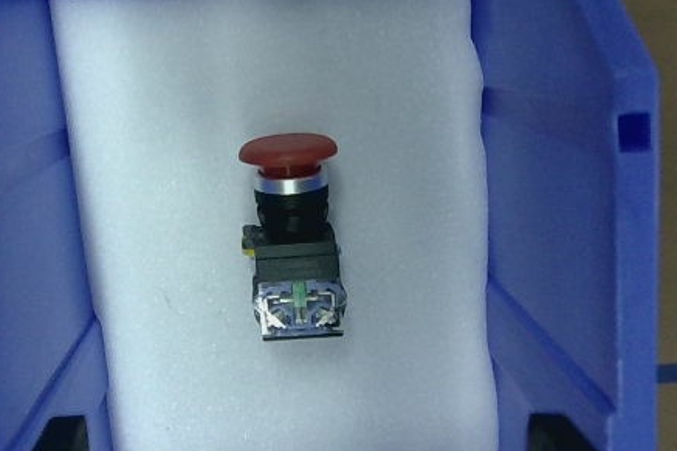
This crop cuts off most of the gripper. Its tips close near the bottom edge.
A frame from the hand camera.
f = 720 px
Straight-line range from the fingertips to the red-capped button near <290, 154>: 12.3 cm.
